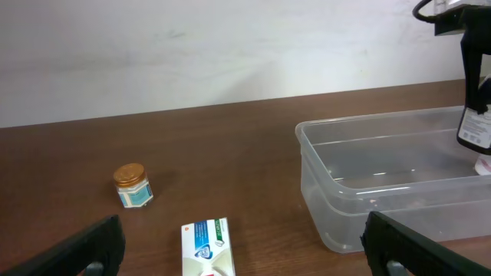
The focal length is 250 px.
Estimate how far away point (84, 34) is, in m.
0.519
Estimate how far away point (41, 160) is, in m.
0.453
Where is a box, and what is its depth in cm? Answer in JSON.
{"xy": [207, 248], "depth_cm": 24.8}
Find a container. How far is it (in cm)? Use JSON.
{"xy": [387, 164], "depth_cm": 34.5}
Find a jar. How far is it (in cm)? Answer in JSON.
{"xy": [132, 183], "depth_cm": 31.7}
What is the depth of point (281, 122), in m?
0.529
